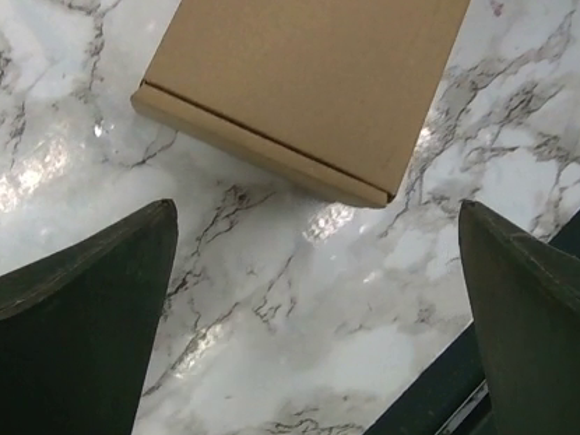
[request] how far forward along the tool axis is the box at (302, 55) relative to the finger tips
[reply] 0.057 m
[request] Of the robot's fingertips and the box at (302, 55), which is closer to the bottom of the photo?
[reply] the robot's fingertips
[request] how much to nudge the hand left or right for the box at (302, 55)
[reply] left: 0.006 m
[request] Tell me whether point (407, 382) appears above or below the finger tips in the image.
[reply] below
